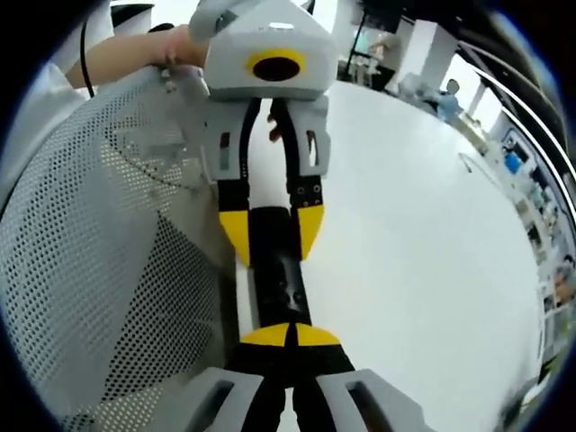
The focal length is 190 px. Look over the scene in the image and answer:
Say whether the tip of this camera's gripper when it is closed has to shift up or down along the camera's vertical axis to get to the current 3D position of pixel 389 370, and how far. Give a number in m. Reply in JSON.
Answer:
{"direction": "down", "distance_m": 0.068}

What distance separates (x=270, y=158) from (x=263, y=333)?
0.199 meters

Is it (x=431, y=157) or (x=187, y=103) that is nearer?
(x=187, y=103)

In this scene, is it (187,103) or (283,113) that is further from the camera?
(187,103)

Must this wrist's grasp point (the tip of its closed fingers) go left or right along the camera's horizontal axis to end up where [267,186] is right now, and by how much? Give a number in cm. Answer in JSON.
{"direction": "left", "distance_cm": 3.5}

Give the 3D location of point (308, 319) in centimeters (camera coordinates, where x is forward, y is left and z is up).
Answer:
(12.6, -1.3, -6.4)

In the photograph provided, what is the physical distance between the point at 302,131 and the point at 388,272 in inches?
5.81

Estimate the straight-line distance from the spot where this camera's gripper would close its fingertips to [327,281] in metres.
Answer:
0.037

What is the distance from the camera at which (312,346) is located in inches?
2.92

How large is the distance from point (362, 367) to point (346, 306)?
0.058m

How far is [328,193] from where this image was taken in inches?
8.16

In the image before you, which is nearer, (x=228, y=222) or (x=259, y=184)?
(x=228, y=222)

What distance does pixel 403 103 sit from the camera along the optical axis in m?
0.562

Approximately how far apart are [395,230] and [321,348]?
0.169 m

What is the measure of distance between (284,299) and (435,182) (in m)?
0.333

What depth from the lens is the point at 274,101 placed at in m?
0.117

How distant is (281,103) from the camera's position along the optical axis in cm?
11.3

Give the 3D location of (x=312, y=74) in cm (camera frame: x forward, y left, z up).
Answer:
(7.5, -1.2, 8.3)

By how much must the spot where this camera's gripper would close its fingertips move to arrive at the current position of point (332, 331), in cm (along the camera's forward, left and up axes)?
(0.6, -2.3, -2.5)

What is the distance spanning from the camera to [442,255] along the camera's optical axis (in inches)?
7.25

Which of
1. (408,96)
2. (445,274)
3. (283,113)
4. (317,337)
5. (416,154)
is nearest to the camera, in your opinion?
(317,337)

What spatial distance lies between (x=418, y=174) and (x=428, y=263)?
176mm

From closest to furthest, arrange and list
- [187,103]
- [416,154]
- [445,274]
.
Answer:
[187,103] → [445,274] → [416,154]

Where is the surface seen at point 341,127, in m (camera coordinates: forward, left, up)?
(0.302, -0.095, 0.189)

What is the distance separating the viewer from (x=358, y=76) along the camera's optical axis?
1.481 metres

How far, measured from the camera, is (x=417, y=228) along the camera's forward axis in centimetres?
20.0

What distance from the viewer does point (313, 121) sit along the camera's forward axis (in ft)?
0.385
